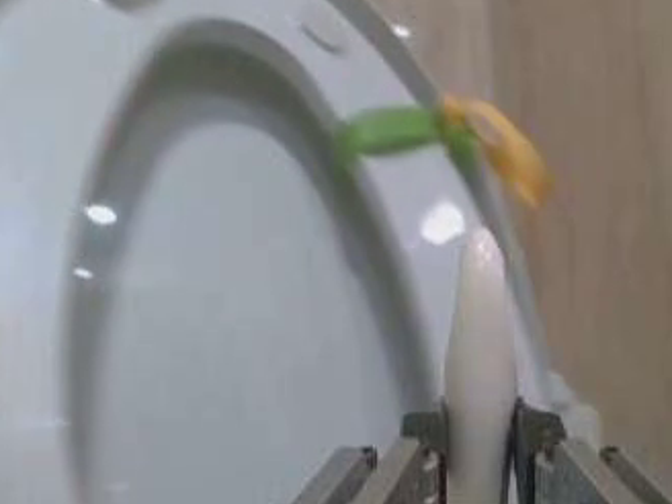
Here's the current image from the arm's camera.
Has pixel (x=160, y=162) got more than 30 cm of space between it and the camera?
yes

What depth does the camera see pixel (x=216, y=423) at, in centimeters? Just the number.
41.8

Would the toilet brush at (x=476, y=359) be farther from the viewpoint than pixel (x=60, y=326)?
no

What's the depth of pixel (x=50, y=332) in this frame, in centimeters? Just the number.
33.2

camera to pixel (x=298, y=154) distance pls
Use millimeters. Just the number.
493

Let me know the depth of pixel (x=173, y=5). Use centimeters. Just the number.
45.1

